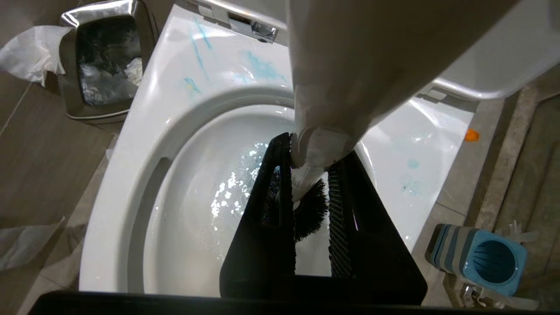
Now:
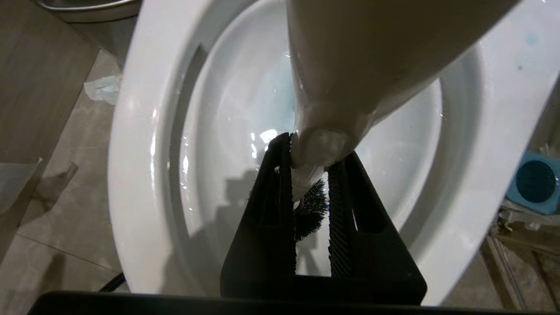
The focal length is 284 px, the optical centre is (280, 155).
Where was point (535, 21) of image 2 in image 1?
[416, 150]
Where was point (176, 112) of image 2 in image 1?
[140, 211]
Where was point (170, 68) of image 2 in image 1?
[135, 182]
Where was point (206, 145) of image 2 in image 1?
[171, 227]
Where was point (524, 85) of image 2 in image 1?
[408, 201]
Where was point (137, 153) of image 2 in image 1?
[106, 244]
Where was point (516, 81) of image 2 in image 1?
[401, 197]
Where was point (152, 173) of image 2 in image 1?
[115, 259]
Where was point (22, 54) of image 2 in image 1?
[59, 136]
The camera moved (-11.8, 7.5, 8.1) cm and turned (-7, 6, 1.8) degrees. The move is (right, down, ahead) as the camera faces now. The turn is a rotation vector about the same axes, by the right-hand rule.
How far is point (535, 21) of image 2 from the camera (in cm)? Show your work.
Same point in image 1: (416, 150)
Lens distortion: small
Corrected for the turn = (416, 150) rotated by (7, -6, -1.8) degrees = (381, 112)
Disparity in x = 381 - 535 = -154 px
Pixels from centre = 381 - 280 = 101 px
Depth = (focal length * move right - pixels from centre * move ahead) / disparity = (284 * (-11.8) - 101 * 8.1) / (-154) = (-3351.2 - 818.1) / (-154) = -4169.3 / (-154) = 27.1 cm
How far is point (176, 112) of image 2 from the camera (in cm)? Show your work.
Same point in image 1: (140, 211)
Lens distortion: small
Corrected for the turn = (140, 211) rotated by (7, -6, -1.8) degrees = (105, 183)
Disparity in x = 105 - 176 = -71 px
Pixels from centre = 105 - 280 = -175 px
Depth = (focal length * move right - pixels from centre * move ahead) / disparity = (284 * (-11.8) - (-175) * 8.1) / (-71) = (-3351.2 - (-1417.5)) / (-71) = -1933.7 / (-71) = 27.2 cm
